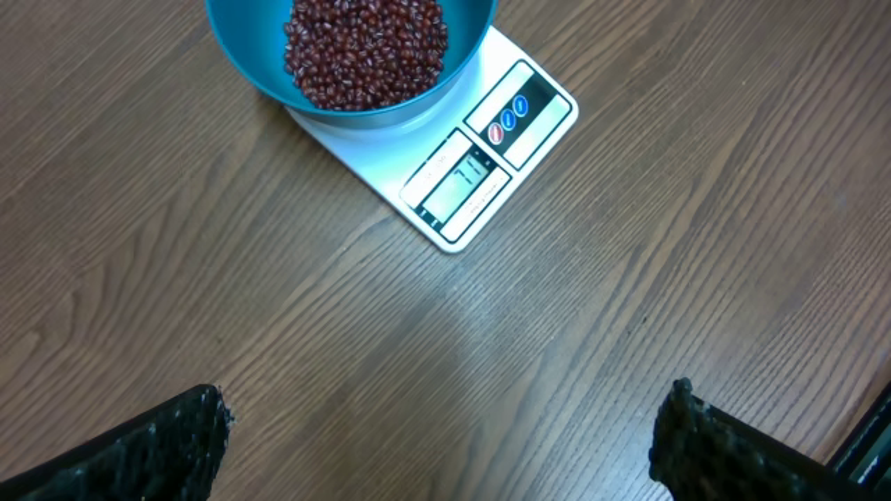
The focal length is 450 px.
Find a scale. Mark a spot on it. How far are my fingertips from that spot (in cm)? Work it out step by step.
Where the fingertips would meet: pixel (443, 412), depth ≈ 9.5 cm
Scale: pixel (447, 162), depth ≈ 32.8 cm
Ahead = object depth - fingertip depth = 32.8 - 9.5 = 23.3 cm
Right of the fingertips ≈ 0.1 cm
Down from the fingertips ≈ -9.9 cm
Straight-line distance = sqrt(ahead^2 + right^2 + down^2) = sqrt(23.3^2 + 0.1^2 + (-9.9)^2) = 25.3 cm
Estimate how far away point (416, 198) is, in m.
0.33
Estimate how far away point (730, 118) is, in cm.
36.0
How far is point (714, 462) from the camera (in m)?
0.08
